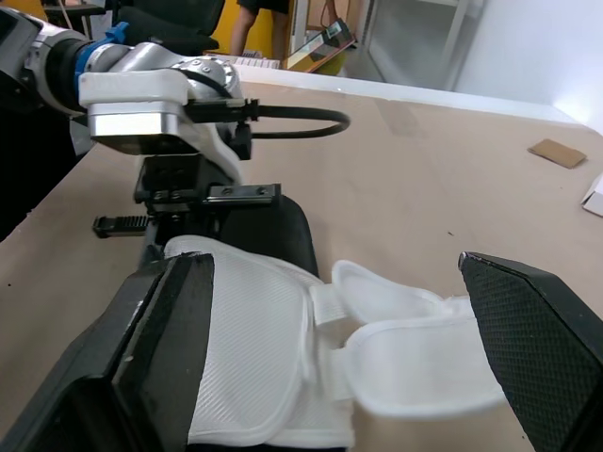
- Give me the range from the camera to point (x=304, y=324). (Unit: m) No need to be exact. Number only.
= 0.19
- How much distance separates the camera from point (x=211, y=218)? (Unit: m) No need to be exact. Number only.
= 0.22
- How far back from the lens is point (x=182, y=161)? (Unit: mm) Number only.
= 207
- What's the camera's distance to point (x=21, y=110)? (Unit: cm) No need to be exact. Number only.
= 30
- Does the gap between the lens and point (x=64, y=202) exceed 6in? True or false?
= True.
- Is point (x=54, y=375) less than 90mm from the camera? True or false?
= True.
